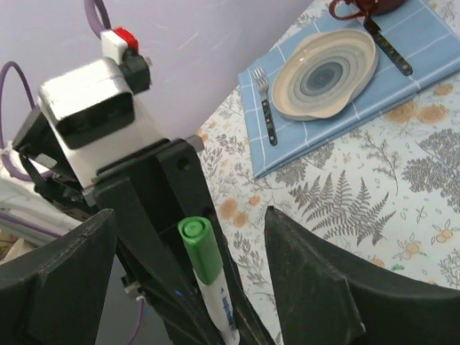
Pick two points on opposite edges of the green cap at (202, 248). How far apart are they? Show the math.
Real size ≈ 1.2 cm
Edge pixels: (188, 254), (217, 243)
Size in pixels = √((217 - 188)² + (254 - 243)²) = 31 px
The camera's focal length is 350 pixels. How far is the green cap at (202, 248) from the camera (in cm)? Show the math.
Depth = focal length × real size / size in pixels = 350 × 1.2 / 31 = 13.5 cm
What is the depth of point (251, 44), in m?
0.80
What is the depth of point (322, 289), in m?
0.08
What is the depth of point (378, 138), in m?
0.48
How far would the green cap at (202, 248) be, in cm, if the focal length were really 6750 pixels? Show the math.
Depth = focal length × real size / size in pixels = 6750 × 1.2 / 31 = 261.3 cm
